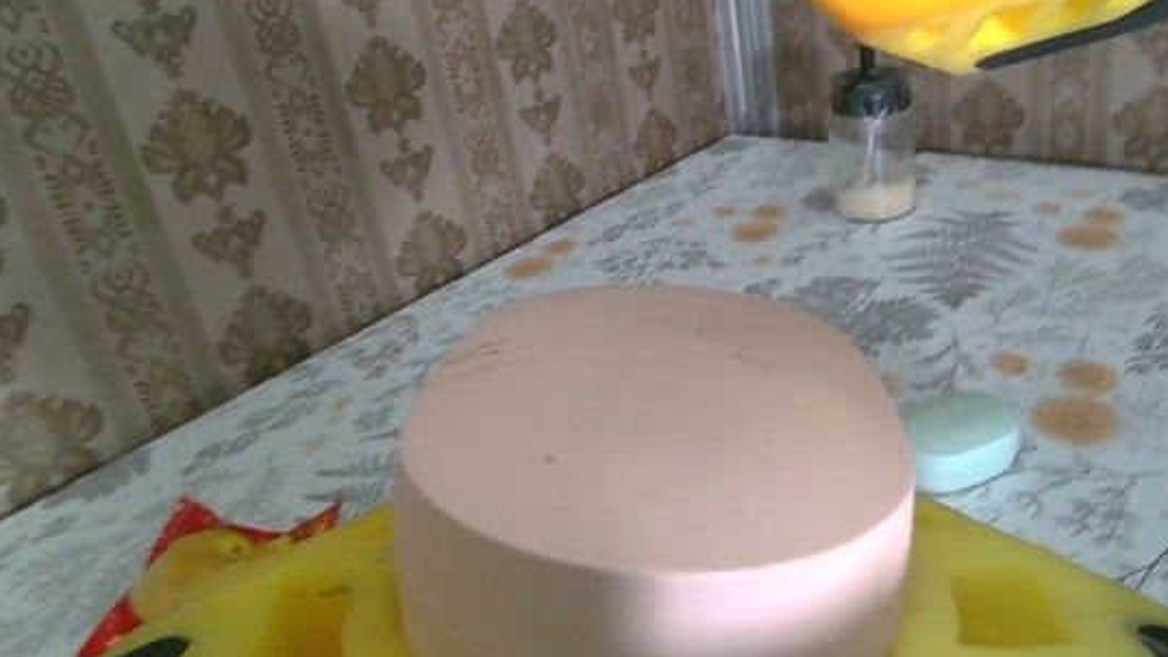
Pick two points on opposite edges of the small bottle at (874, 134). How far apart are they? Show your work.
Real span ≈ 6.2 cm
Edges: (829, 136), (912, 133)
Span in pixels = √((912 - 829)² + (136 - 133)²) = 83 px
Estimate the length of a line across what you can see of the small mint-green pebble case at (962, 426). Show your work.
Real span ≈ 4.5 cm
Edges: (955, 393), (975, 484)
Span in pixels = √((975 - 955)² + (484 - 393)²) = 93 px
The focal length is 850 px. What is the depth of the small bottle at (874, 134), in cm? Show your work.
Distance = focal length · real span / span in pixels = 850 · 6.2 / 83 = 63.5 cm
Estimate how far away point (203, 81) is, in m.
0.526
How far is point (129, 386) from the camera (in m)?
0.517
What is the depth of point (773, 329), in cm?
7.7
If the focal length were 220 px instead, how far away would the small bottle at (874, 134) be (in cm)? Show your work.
Distance = focal length · real span / span in pixels = 220 · 6.2 / 83 = 16.4 cm
